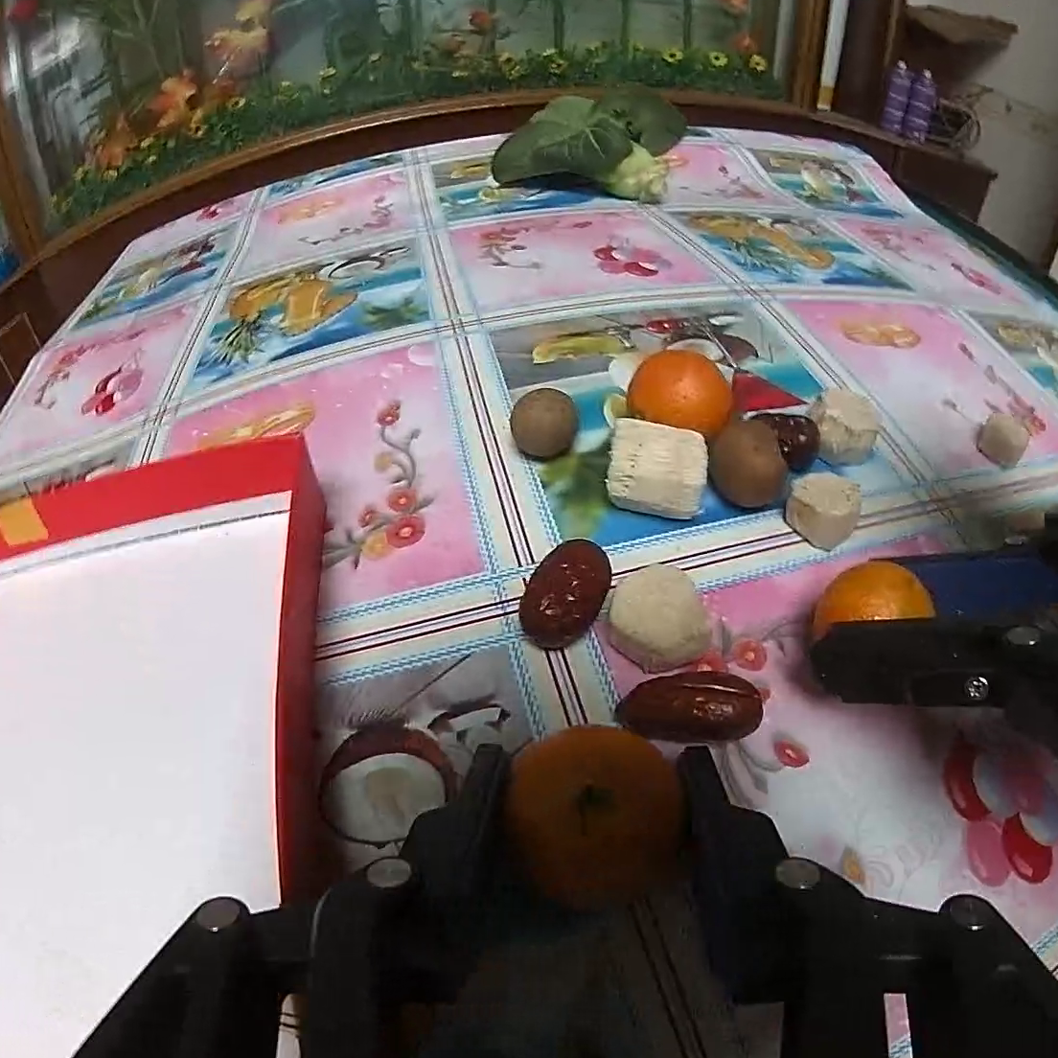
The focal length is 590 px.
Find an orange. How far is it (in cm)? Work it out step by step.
Position in the image: (677, 386)
Edges: (633, 375), (732, 403)
Size in pixels = √((732 − 633)² + (403 − 375)²) = 103 px
Real size ≈ 3.1 cm
Distance from the camera = focal length × real size ÷ size in pixels = 590 × 3.1 ÷ 103 = 17.8 cm
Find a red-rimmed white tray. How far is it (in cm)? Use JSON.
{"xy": [112, 724], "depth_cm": 12.0}
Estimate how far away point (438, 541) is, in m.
0.17
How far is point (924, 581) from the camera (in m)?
0.14
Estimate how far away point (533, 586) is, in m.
0.14
